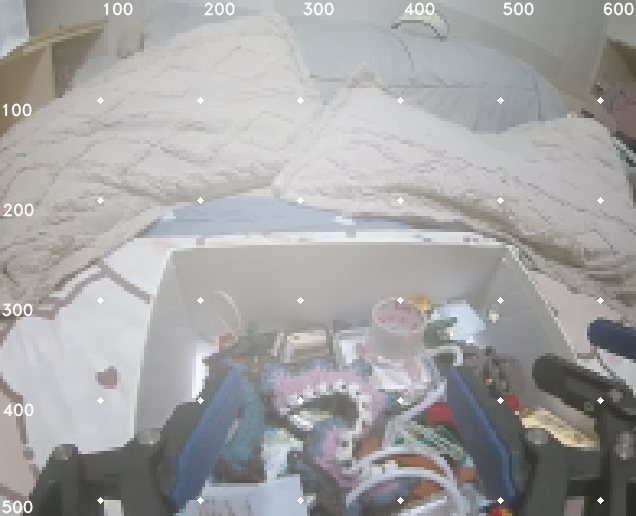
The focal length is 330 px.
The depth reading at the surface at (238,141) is 49.8 centimetres.
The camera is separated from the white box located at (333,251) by 26.3 centimetres.
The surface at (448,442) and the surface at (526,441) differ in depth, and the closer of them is the surface at (526,441).
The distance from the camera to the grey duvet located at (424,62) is 66.9 centimetres.
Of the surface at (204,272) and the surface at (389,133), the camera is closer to the surface at (204,272).
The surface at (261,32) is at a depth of 53.7 centimetres.
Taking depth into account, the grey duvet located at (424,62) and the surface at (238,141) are 50.9 centimetres apart.
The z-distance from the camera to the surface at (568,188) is 44.4 centimetres.
